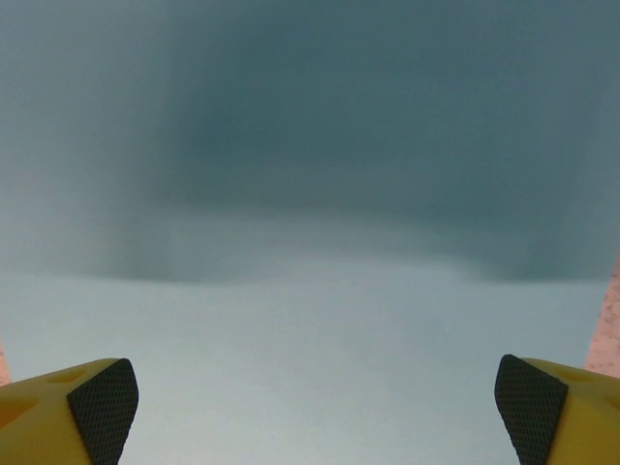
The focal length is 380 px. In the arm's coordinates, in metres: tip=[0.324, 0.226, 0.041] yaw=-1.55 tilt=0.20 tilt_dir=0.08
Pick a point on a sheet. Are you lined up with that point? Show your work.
Sheet: pixel (310, 320)
Spot straight below the gripper: (317, 318)
Gap right in the picture ≈ -0.002 m
Gap up in the picture ≈ -0.001 m
Picture right, in the arm's axes = (cos(yaw), sin(yaw)) = (cos(-1.55), sin(-1.55)) = (0.021, -1.000)
Picture up, in the arm's axes = (-sin(yaw), cos(yaw)) = (1.000, 0.021)
Move = gap right * picture right + gap up * picture up = -0.002 * (0.021, -1.000) + (-0.001) * (1.000, 0.021) = (-0.001, 0.002) m
New position = tip + move = (0.324, 0.226) + (-0.001, 0.002) = (0.323, 0.228) m
Length of the move = sqrt((-0.001)^2 + 0.002^2) = 0.002 m
Lined up (within 0.02 m)? 0.002 < 0.02, so yes
